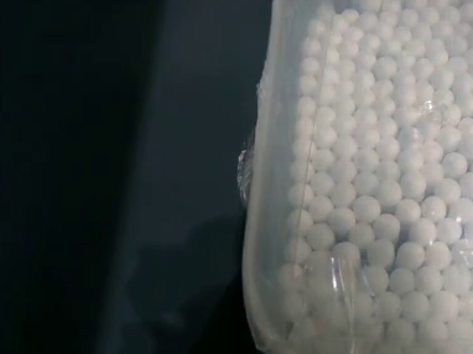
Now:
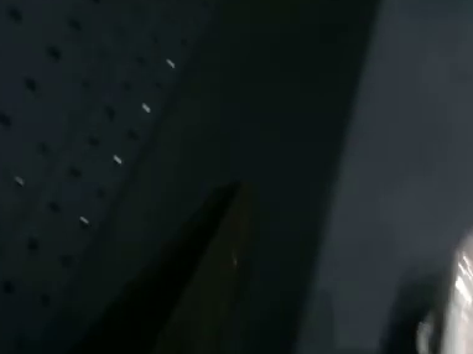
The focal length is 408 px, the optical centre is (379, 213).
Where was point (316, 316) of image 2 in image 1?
[147, 217]
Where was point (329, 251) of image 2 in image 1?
[162, 126]
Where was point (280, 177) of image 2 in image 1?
[81, 32]
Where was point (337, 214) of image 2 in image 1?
[170, 73]
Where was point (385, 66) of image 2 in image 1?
out of view
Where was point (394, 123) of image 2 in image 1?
out of view
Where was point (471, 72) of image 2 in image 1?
out of view
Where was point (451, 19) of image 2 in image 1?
out of view
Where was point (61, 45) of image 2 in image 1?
out of view
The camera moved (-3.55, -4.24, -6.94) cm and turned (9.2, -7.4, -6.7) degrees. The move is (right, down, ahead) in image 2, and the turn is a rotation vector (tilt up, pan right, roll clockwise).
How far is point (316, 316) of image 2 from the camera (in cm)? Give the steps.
Same point in image 1: (147, 217)
Lens distortion: small
With the camera's turn undone = (147, 217) rotated by (-9.2, 7.4, 6.7) degrees = (208, 258)
Disparity in x = 208 - 316 = -108 px
Pixels from centre = 208 - 379 = -171 px
Depth = (focal length * move right - pixels from centre * move ahead) / disparity = (408 * (-3.55) - (-171) * (-6.94)) / (-108) = (-1448.4 - 1186.74) / (-108) = -2635.14 / (-108) = 24.4 cm
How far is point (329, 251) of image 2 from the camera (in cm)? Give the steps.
Same point in image 1: (162, 126)
Lens distortion: small
With the camera's turn undone = (162, 126) rotated by (-9.2, 7.4, 6.7) degrees = (237, 176)
Disparity in x = 237 - 329 = -92 px
Pixels from centre = 237 - 379 = -142 px
Depth = (focal length * move right - pixels from centre * move ahead) / disparity = (408 * (-3.55) - (-142) * (-6.94)) / (-92) = (-1448.4 - 985.48) / (-92) = -2433.88 / (-92) = 26.5 cm
